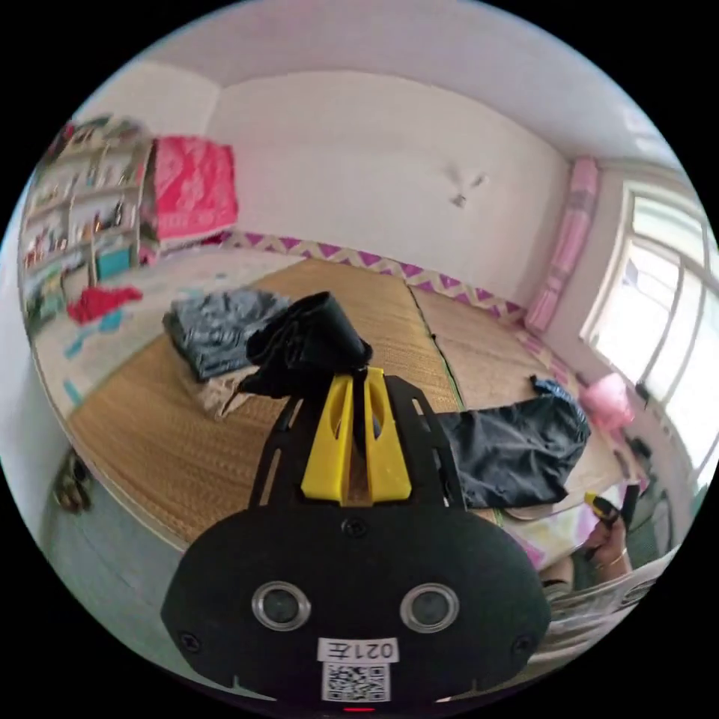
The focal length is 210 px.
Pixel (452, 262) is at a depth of 228 cm.
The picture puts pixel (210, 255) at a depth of 183 cm.
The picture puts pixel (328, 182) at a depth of 186 cm.
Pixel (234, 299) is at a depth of 65 cm.
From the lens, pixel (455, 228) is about 204 cm away.
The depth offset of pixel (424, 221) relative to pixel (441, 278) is -36 cm.
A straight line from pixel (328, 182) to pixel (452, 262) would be 176 cm long.
